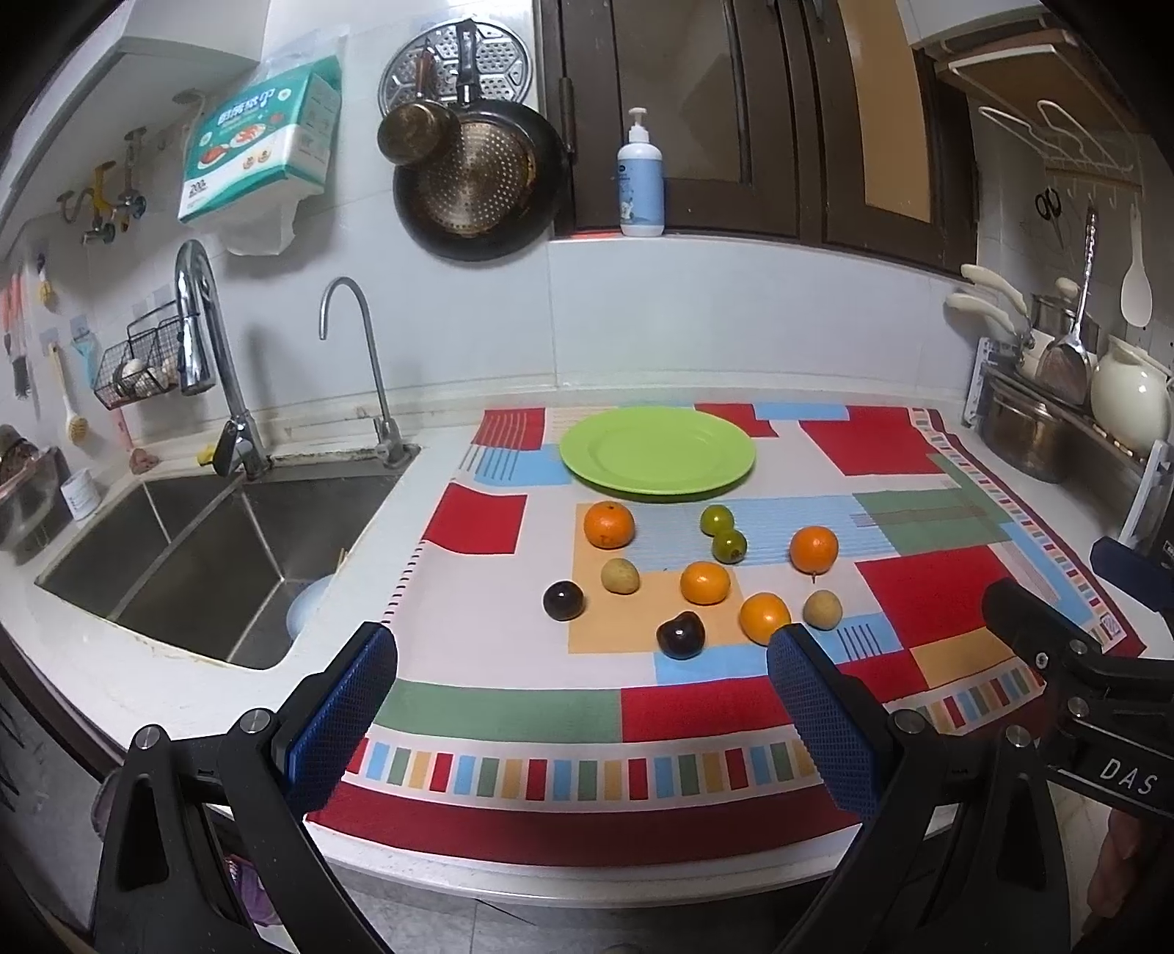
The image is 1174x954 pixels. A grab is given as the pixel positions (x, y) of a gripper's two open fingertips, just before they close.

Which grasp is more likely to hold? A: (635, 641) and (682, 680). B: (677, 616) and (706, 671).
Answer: B

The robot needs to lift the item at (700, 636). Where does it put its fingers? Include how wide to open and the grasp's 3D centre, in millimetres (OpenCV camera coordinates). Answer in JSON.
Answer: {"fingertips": [[626, 653], [731, 635]], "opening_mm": 71, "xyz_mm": [63, 94, 274]}

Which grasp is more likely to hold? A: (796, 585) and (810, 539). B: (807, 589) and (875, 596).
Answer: A

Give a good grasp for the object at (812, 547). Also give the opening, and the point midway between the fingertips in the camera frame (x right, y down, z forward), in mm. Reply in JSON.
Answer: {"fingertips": [[764, 559], [853, 563]], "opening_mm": 80, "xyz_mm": [184, 51, 326]}

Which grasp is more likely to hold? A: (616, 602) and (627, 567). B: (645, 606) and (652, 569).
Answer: A

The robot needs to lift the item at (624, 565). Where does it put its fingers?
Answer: [[580, 583], [660, 583]]

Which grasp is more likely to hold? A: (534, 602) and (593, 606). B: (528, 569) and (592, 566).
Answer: A

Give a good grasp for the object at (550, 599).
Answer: [[527, 610], [598, 606]]

